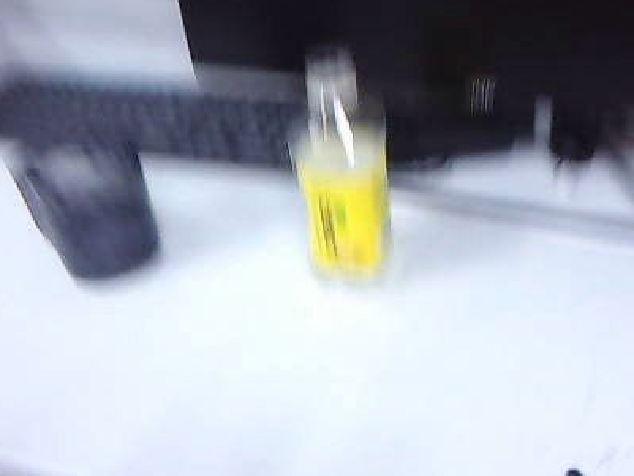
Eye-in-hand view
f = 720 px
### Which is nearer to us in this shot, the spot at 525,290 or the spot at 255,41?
The spot at 525,290

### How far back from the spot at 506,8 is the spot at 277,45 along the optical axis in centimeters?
11.3 centimeters

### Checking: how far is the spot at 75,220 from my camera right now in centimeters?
51.3 centimeters

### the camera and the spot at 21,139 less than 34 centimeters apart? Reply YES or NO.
NO

